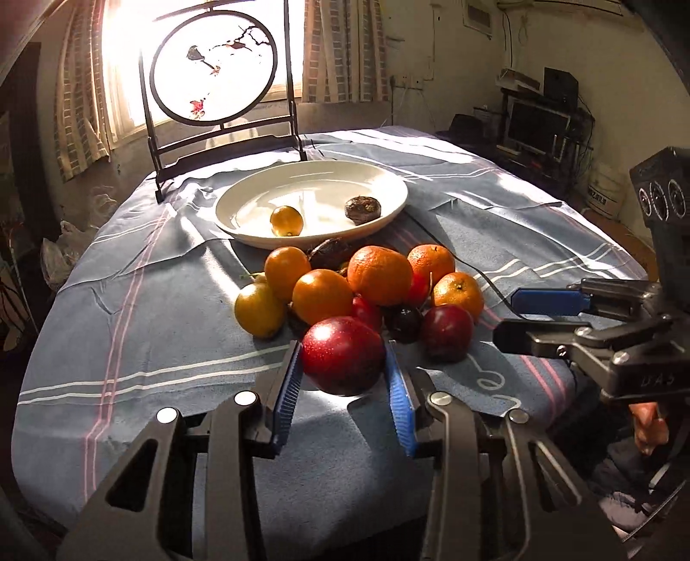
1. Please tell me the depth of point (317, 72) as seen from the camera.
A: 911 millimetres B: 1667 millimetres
A
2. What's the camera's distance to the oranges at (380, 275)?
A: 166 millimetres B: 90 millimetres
A
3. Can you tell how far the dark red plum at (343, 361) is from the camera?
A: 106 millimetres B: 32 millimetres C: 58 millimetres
A
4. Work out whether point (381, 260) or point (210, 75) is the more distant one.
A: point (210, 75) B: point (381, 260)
A
